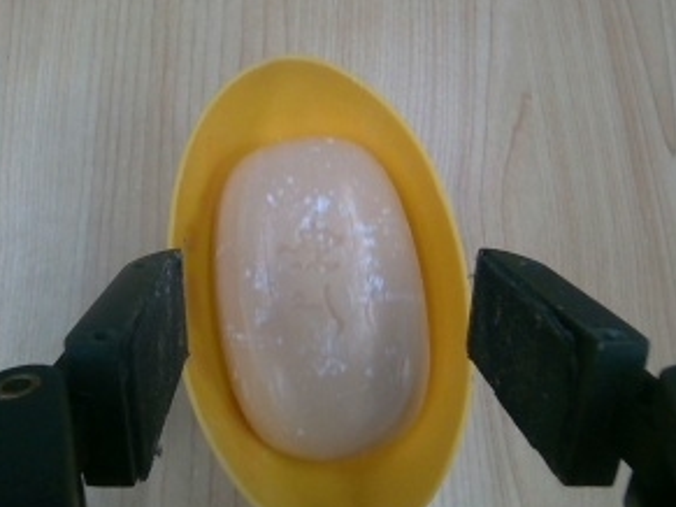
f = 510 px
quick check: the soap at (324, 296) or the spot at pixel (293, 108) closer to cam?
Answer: the soap at (324, 296)
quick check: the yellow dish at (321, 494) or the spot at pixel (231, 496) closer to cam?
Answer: the yellow dish at (321, 494)
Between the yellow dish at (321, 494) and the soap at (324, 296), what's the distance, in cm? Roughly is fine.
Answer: 5 cm
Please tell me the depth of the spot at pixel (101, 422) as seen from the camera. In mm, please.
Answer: 67 mm
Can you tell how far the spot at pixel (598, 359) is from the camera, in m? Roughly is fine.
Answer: 0.07 m
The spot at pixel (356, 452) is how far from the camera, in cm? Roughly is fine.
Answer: 13 cm
